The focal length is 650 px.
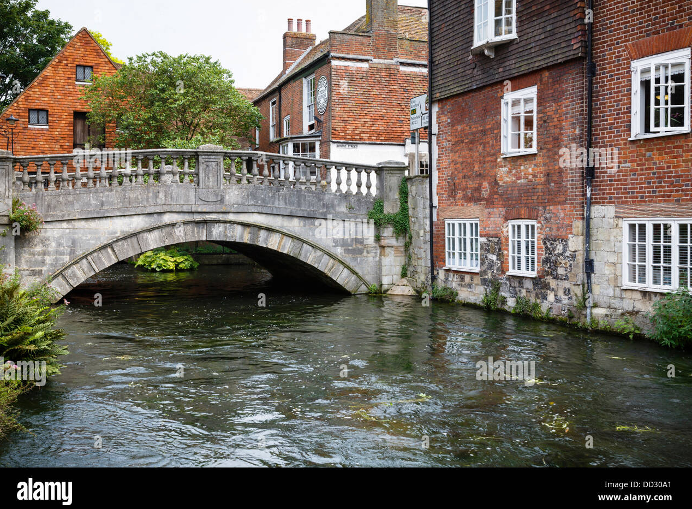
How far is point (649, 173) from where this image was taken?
11296 mm

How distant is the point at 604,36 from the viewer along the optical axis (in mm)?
12133

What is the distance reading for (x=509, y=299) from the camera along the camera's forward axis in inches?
582

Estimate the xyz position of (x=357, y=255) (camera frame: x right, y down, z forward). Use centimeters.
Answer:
(31, 4, 1814)

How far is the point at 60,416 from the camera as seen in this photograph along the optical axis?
754 centimetres

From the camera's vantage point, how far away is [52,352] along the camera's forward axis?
348 inches

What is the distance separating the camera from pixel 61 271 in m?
14.7

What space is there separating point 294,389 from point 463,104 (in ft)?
32.5

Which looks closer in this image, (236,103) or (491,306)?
(491,306)

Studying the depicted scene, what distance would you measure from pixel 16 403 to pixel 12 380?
76cm

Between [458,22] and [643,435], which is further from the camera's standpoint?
[458,22]

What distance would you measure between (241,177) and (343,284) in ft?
13.6

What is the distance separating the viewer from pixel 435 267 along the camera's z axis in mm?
17475

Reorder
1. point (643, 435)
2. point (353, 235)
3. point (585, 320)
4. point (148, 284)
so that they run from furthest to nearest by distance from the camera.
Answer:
1. point (148, 284)
2. point (353, 235)
3. point (585, 320)
4. point (643, 435)

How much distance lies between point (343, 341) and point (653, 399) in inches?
220

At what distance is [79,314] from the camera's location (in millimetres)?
15124

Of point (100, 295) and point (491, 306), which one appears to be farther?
point (100, 295)

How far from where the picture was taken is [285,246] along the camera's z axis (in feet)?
56.1

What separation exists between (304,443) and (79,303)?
40.7 feet

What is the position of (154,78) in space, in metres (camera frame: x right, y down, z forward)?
(-7.50, -6.88, 25.41)

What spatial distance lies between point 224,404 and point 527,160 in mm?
8990

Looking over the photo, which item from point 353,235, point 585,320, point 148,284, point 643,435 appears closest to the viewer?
point 643,435

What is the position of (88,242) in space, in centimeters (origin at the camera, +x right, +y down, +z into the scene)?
(-593, -28, 1495)
